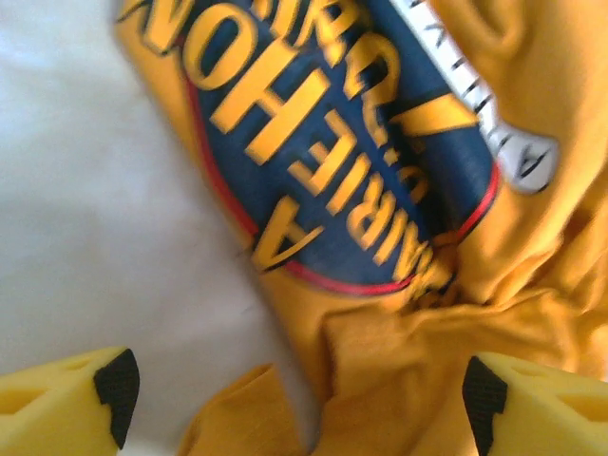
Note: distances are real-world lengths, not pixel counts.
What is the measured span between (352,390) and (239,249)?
2.39 inches

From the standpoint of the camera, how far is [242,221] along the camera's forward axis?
11.1 cm

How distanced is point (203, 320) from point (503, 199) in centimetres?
10.4

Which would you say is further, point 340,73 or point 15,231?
point 340,73

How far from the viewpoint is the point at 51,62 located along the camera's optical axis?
0.315ft

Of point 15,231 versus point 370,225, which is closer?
point 15,231

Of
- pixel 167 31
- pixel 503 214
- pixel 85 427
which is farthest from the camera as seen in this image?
pixel 503 214

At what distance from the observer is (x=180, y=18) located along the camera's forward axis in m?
0.10

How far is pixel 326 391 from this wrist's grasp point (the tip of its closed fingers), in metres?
0.04

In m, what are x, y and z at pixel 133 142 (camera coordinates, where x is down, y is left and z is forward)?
(-0.025, 0.047, 0.107)

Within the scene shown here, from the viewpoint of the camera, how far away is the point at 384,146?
0.13 meters

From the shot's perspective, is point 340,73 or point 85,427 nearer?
point 85,427

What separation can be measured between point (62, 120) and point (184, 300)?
5.9cm

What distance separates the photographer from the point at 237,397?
0.11 metres

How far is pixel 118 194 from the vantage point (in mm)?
103

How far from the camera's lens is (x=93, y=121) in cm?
10.1

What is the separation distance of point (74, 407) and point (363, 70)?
122 millimetres

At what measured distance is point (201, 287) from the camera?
0.377ft

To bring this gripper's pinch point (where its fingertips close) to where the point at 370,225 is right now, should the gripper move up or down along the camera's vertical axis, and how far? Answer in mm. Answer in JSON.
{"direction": "up", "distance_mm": 36}

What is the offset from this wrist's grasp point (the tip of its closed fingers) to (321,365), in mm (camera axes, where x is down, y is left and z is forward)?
(11, -7, 32)

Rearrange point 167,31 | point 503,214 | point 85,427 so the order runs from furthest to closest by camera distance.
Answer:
1. point 503,214
2. point 167,31
3. point 85,427

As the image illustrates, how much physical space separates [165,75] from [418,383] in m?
0.12

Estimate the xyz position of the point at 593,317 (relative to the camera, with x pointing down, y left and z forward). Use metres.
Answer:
(0.036, -0.122, 0.153)

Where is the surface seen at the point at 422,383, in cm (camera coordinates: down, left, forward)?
(5.1, -4.2, 12.4)

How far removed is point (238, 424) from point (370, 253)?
69 millimetres

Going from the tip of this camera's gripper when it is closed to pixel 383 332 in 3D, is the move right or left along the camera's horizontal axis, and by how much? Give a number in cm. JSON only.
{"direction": "right", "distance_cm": 2.9}

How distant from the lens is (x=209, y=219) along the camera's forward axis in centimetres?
11.9
